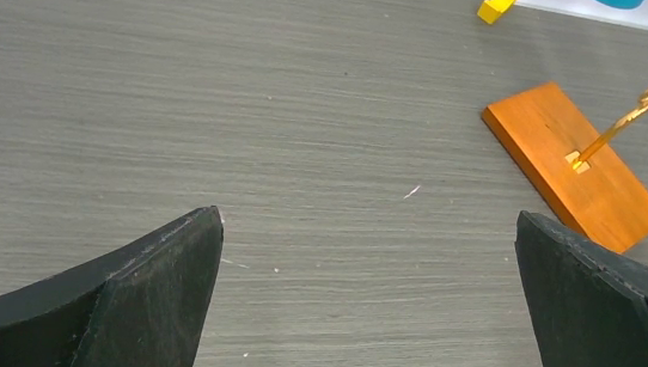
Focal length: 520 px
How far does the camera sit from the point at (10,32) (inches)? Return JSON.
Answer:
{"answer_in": 20.4}
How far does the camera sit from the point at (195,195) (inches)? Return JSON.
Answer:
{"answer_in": 18.5}
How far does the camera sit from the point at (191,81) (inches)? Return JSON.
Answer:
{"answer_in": 20.9}
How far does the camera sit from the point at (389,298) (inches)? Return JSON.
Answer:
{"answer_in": 18.0}
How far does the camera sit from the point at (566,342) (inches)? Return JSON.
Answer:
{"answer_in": 4.3}
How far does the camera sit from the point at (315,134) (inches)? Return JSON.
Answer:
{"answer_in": 20.8}
